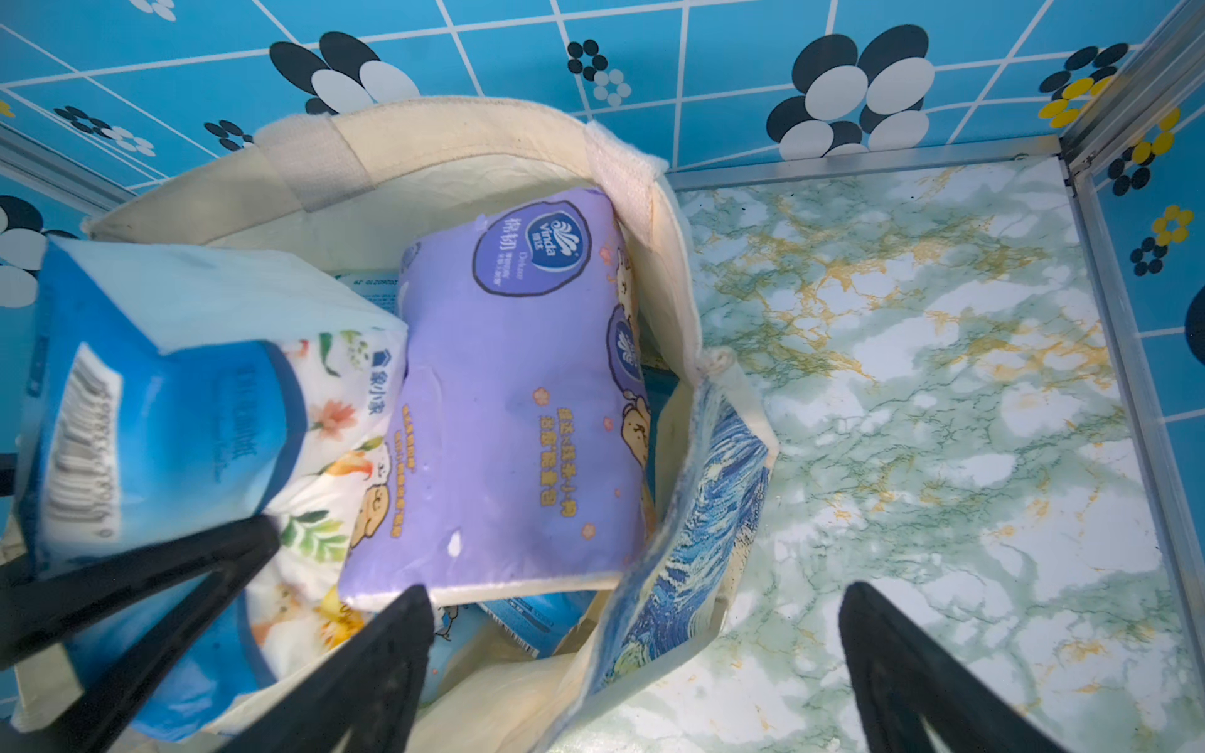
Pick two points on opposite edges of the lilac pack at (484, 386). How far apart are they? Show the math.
Actual size ≈ 12.7 cm
Edge pixels: (471, 223), (502, 598)
Size in pixels = √((502 − 471)² + (598 − 223)²) = 376 px
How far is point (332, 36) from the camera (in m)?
0.380
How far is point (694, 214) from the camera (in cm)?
46.0
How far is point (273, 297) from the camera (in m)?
0.135
